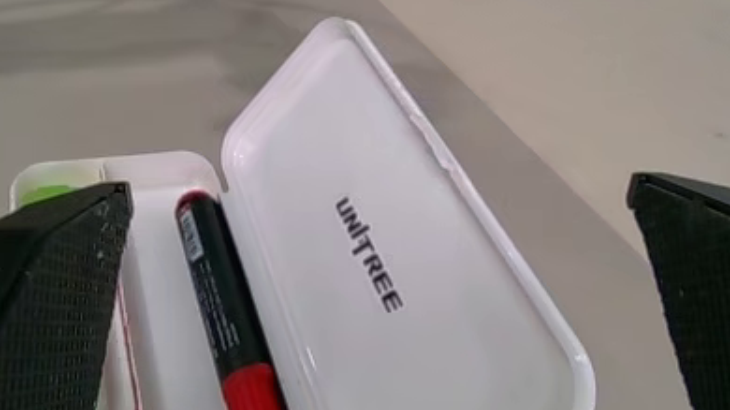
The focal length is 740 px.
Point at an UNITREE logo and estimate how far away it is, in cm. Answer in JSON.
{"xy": [364, 251], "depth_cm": 24.7}
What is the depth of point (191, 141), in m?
0.37
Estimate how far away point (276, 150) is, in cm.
30.4
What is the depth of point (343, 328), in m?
0.24
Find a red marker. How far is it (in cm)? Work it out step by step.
Location: (218, 279)
Edges: (208, 340), (259, 326)
Apparent size = √((259 - 208)² + (340 - 326)²) = 53 px
Physical size ≈ 1.8 cm
Depth = focal length · physical size / apparent size = 740 · 1.8 / 53 = 25.1 cm
